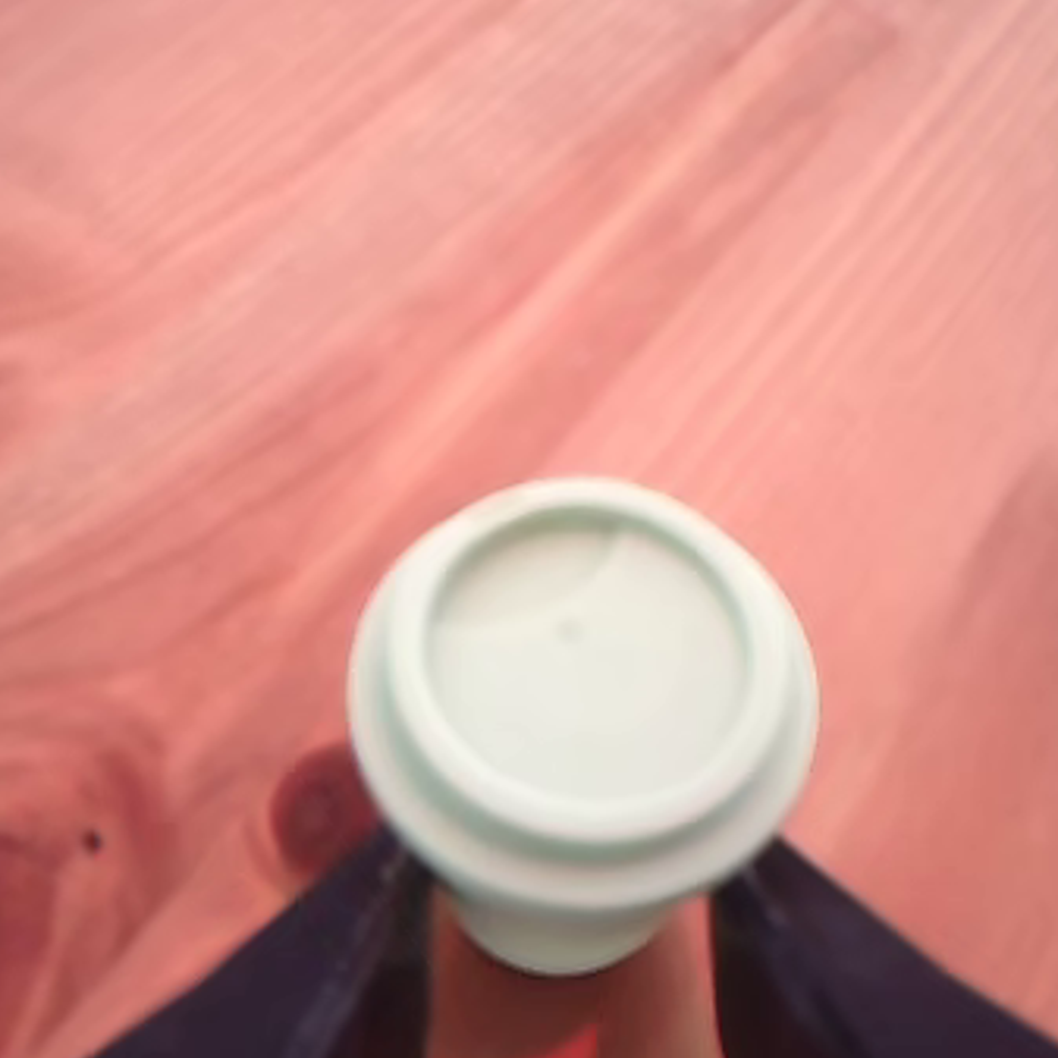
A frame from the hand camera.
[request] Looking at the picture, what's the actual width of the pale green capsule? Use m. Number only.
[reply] 0.035
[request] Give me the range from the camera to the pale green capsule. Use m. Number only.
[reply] 0.108
